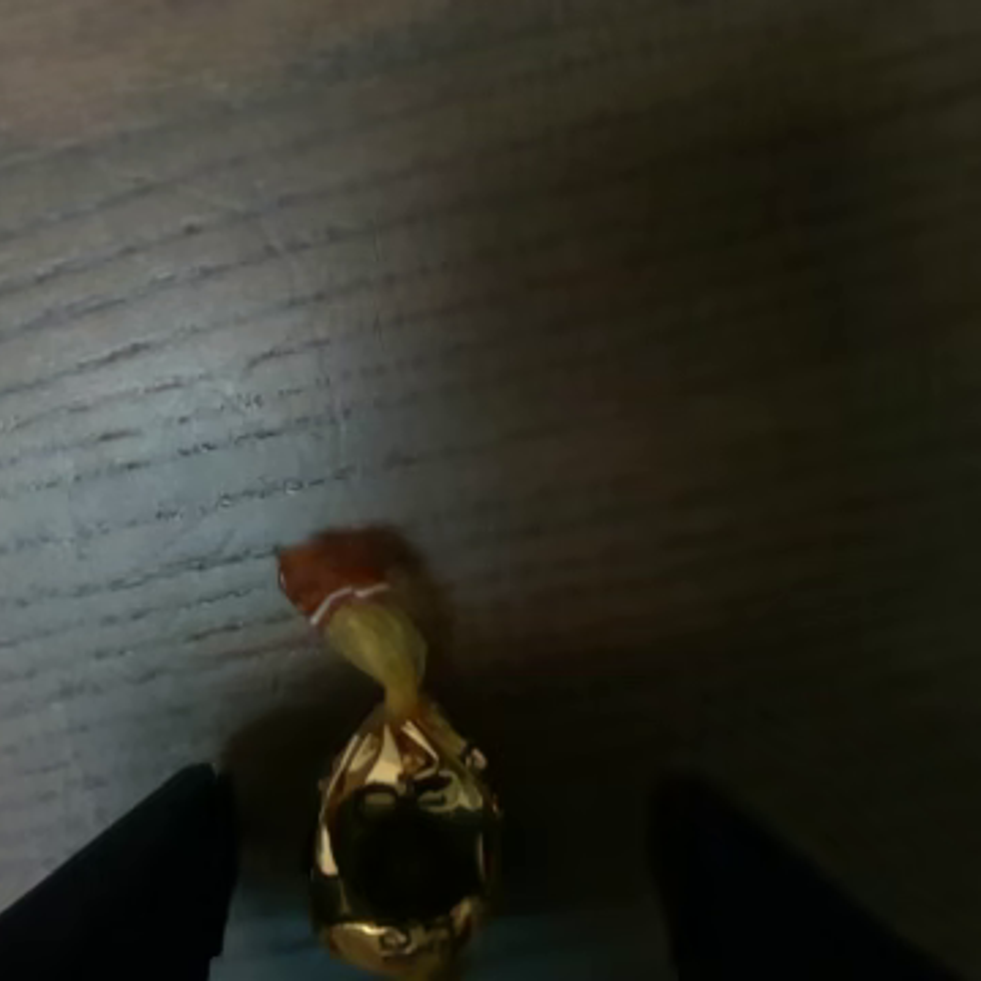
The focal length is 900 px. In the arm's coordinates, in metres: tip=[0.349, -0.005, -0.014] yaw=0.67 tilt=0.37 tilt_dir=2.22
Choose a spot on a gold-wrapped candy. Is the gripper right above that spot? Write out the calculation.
Gold-wrapped candy: at (401, 873)
Going straight down, the gripper lands at: (458, 773)
Offset right in the picture: about -0.005 m
Offset up in the picture: about -0.005 m
Picture right, in the arm's axes = (cos(yaw), sin(yaw)) = (cos(0.67), sin(0.67)) = (0.784, 0.621)
Picture up, in the arm's axes = (-sin(yaw), cos(yaw)) = (-0.621, 0.784)
Move = offset right * picture right + offset up * picture up = -0.005 * (0.784, 0.621) + (-0.005) * (-0.621, 0.784) = (-0.001, -0.007) m
New position = tip + move = (0.349, -0.005) + (-0.001, -0.007) = (0.348, -0.012) m
Distance to move = sqrt((-0.001)^2 + (-0.007)^2) = 0.007 m
Lined up (within 0.02 m)? 0.007 < 0.02, so yes
